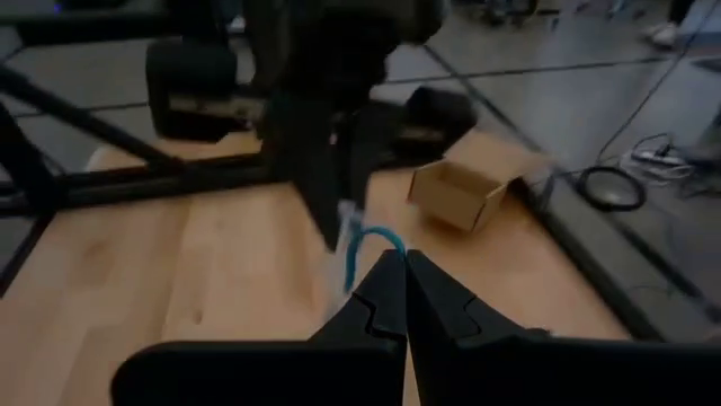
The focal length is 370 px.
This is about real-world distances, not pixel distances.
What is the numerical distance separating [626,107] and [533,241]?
2.534 m

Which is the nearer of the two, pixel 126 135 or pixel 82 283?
pixel 82 283

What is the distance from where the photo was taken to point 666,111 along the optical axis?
7.789 ft

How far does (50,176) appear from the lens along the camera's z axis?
0.541 metres

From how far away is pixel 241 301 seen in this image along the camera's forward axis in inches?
17.42

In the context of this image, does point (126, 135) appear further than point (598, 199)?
No

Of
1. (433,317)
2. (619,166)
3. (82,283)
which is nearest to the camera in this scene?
(433,317)

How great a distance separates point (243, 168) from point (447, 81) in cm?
246.3

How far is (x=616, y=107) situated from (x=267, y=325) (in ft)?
9.223

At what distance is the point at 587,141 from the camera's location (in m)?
2.114

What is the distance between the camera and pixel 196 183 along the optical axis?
0.593 metres

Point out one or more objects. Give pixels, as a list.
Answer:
- teal rubber band (350,261)

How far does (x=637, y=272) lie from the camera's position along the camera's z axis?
138.8 cm

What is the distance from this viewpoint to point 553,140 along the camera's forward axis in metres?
2.120

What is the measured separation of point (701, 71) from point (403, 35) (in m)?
3.902

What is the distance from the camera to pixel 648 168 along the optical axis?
1884mm

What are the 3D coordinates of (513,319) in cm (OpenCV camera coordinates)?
(17.5, 13.4, 42.7)

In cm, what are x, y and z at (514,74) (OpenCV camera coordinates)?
(117.9, -102.0, 285.9)
